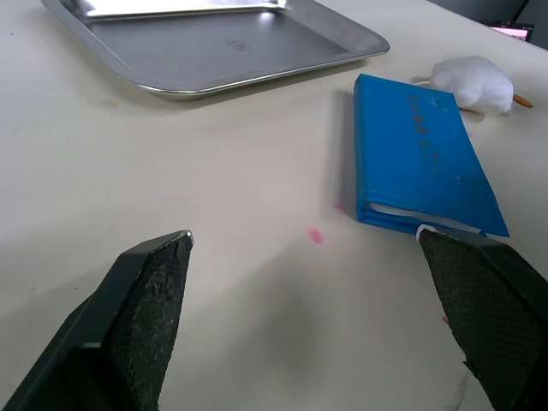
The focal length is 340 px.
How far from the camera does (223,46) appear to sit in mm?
339

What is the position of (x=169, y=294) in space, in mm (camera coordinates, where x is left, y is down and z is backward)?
(26, 21, -82)

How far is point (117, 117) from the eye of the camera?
0.695 ft

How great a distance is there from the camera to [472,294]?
0.077 meters

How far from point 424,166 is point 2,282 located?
22.7 centimetres

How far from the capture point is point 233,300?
5.60 inches

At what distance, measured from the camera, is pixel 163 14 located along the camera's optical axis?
0.368 metres

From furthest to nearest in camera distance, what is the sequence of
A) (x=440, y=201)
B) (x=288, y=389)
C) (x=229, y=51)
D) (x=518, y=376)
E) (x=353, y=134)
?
(x=229, y=51) → (x=353, y=134) → (x=440, y=201) → (x=288, y=389) → (x=518, y=376)

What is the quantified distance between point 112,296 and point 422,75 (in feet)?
1.348

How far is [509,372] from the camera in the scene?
0.065m

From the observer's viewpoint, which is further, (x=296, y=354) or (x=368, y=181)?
(x=368, y=181)

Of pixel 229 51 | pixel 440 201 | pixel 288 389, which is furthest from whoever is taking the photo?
pixel 229 51

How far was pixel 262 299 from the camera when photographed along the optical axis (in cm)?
14.5

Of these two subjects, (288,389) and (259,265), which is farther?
(259,265)

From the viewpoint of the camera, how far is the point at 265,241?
170mm

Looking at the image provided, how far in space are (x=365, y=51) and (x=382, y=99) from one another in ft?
0.345

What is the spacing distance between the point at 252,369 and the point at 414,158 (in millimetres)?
167

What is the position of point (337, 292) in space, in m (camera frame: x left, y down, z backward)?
(-0.029, 0.040, -0.155)

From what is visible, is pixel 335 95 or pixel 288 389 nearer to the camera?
pixel 288 389

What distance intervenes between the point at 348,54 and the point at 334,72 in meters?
0.021

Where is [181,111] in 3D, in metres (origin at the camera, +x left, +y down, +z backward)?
(0.065, -0.065, -0.231)

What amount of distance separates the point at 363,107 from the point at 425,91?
8.3 cm

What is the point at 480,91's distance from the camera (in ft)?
1.058
